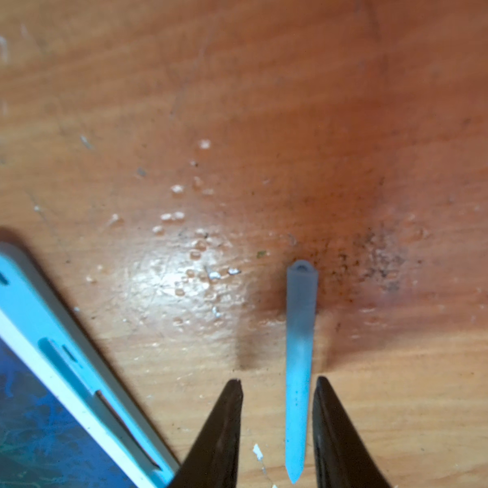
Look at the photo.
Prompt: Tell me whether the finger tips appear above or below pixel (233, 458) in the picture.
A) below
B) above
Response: B) above

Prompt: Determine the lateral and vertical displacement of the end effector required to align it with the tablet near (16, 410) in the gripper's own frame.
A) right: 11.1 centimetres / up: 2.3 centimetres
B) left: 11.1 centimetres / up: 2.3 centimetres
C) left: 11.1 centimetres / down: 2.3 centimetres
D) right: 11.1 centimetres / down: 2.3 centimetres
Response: C) left: 11.1 centimetres / down: 2.3 centimetres

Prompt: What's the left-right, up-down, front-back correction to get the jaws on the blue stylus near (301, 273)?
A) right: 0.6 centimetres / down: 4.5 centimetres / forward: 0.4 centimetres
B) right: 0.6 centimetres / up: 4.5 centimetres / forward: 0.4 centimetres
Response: B) right: 0.6 centimetres / up: 4.5 centimetres / forward: 0.4 centimetres

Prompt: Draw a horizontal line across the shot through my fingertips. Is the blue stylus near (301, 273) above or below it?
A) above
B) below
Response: A) above

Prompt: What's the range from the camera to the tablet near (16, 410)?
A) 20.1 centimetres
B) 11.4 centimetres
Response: B) 11.4 centimetres

